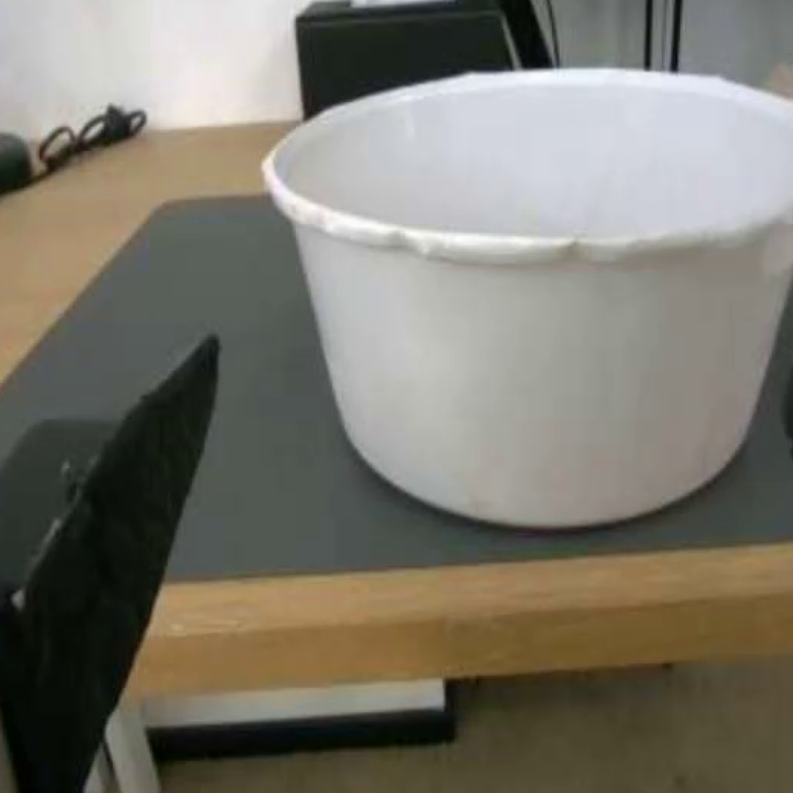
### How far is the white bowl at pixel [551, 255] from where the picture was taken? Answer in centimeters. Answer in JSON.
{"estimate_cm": 22.6}

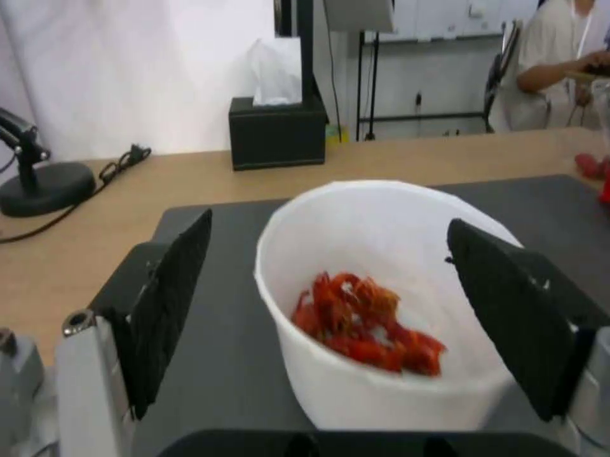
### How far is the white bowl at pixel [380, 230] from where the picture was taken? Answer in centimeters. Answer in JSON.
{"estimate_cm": 35.2}

